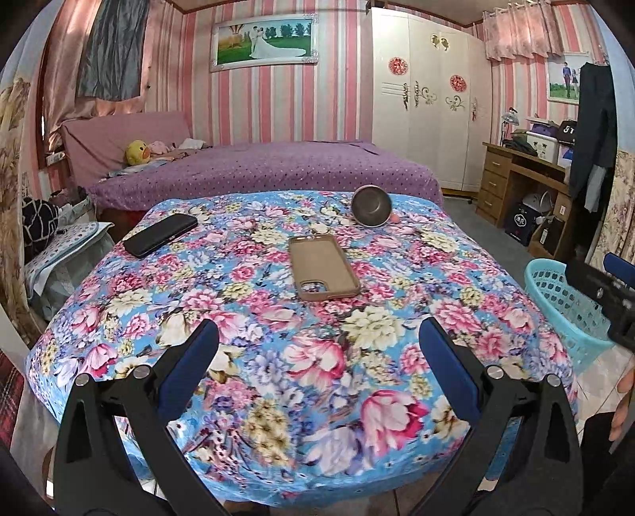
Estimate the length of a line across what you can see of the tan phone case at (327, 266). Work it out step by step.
Actual span ≈ 7.9 cm
Edge pixels: (291, 271), (350, 263)
Span in the image = √((350 - 291)² + (271 - 263)²) = 60 px
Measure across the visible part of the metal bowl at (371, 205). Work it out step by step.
Actual span ≈ 7.8 cm
Edge pixels: (351, 206), (392, 206)
Span in the image = 392 - 351 = 41 px
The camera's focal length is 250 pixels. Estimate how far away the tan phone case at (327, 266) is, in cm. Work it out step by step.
Distance = focal length × actual span / span in the image = 250 × 7.9 / 60 = 32.9 cm
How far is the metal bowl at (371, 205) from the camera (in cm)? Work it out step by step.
Distance = focal length × actual span / span in the image = 250 × 7.8 / 41 = 47.6 cm
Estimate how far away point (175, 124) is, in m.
2.265
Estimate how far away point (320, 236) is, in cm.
40.3
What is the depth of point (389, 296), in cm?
28.2
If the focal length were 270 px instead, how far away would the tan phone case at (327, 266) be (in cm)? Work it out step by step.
Distance = focal length × actual span / span in the image = 270 × 7.9 / 60 = 35.5 cm
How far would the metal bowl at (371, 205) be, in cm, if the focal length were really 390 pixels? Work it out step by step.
Distance = focal length × actual span / span in the image = 390 × 7.8 / 41 = 74.2 cm
